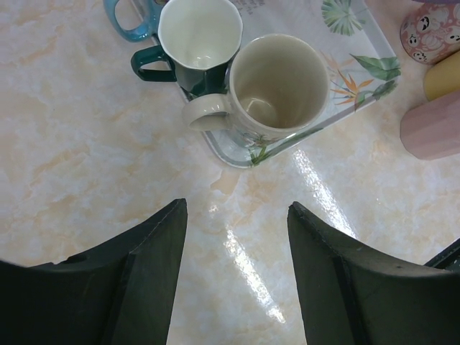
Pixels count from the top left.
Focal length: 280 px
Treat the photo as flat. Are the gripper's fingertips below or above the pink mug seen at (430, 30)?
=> below
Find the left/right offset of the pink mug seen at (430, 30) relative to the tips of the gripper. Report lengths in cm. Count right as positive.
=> 27.0
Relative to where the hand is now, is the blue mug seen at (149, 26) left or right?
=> left
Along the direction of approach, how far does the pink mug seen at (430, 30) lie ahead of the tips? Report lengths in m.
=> 0.324
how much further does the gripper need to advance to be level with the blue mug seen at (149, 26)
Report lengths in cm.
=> 28.2
